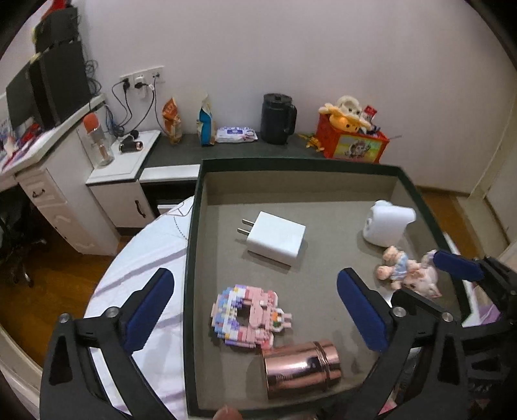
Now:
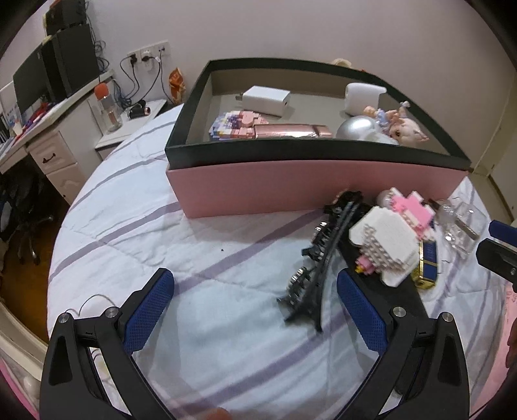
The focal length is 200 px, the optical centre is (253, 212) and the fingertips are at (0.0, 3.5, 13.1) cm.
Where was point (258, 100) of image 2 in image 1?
[265, 248]
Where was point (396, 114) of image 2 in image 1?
[419, 268]
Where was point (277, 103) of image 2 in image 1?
[289, 256]
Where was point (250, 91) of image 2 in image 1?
[255, 229]
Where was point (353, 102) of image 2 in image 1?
[376, 233]
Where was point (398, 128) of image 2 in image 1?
[415, 282]
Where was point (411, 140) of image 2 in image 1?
[424, 296]
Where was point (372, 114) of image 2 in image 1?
[393, 260]
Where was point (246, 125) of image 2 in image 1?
[254, 328]
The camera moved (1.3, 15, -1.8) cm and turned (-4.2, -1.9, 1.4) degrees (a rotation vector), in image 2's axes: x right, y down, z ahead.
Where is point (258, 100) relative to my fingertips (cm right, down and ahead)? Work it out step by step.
Same point in image 1: (265, 248)
Lens distortion: too large to triangulate
Estimated depth ≈ 20.7 cm
Right of the camera ≈ 0.5 cm
Down from the camera ≈ -13.1 cm
From the fingertips = (right, down, depth) - fingertips = (0.5, -13.1, 20.7) - (0.0, 3.5, 13.1) = (0.5, -16.6, 7.6) cm
Would the fingertips close on that exact spot? no
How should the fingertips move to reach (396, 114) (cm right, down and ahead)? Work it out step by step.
Same point in image 1: (419, 268)
Lens distortion: too large to triangulate
Estimated depth ≈ 15.8 cm
Right of the camera ≈ 15.8 cm
Down from the camera ≈ -10.9 cm
From the fingertips = (right, down, depth) - fingertips = (15.8, -10.9, 15.8) - (0.0, 3.5, 13.1) = (15.8, -14.4, 2.7) cm
Would the fingertips close on that exact spot? no
